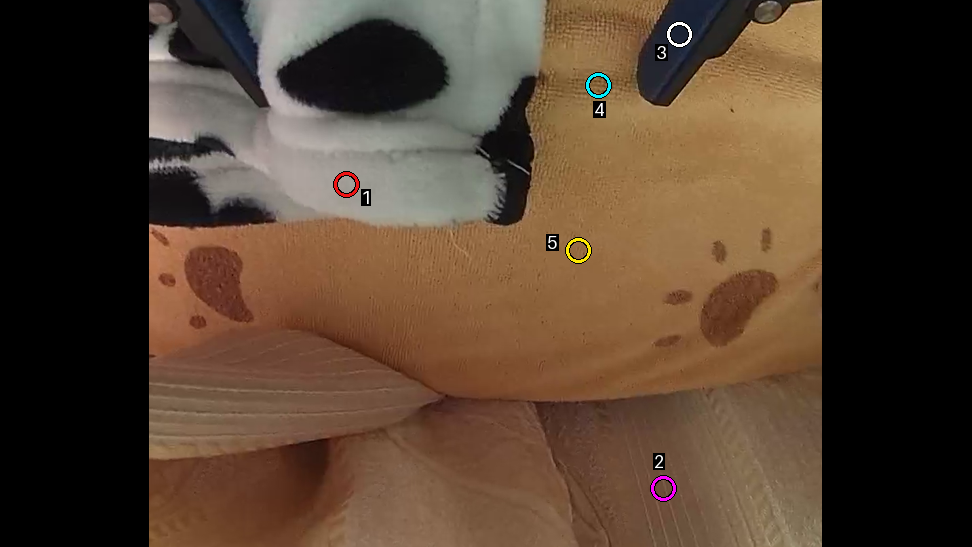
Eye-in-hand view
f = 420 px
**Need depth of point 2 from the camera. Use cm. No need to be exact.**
It's 18 centimetres away.

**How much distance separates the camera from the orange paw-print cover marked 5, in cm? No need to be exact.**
The camera is 13 centimetres from the orange paw-print cover marked 5.

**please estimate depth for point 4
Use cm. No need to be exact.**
I'd say 10 centimetres.

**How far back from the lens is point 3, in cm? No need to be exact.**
It's roughly 8 centimetres from the lens.

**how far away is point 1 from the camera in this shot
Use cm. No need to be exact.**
About 9 centimetres.

